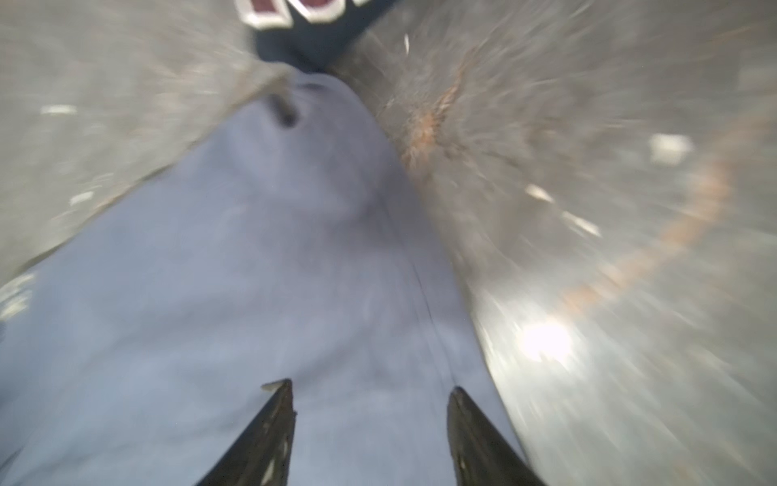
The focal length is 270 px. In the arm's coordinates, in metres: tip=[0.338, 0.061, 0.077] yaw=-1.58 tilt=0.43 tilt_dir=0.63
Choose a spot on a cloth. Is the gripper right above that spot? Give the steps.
Cloth: at (265, 267)
Going straight down, the gripper lands at: (396, 330)
Error right in the image: about -0.076 m
Error up in the image: about 0.029 m
Image right, in the arm's axes = (cos(yaw), sin(yaw)) = (cos(-1.58), sin(-1.58)) = (-0.009, -1.000)
Image up, in the arm's axes = (-sin(yaw), cos(yaw)) = (1.000, -0.009)
Move = error right * image right + error up * image up = -0.076 * (-0.009, -1.000) + 0.029 * (1.000, -0.009) = (0.030, 0.076) m
New position = tip + move = (0.338, 0.061) + (0.030, 0.076) = (0.368, 0.137) m
Length of the move = sqrt(0.030^2 + 0.076^2) = 0.082 m
Lined up (within 0.02 m)? 0.082 >= 0.02, so no
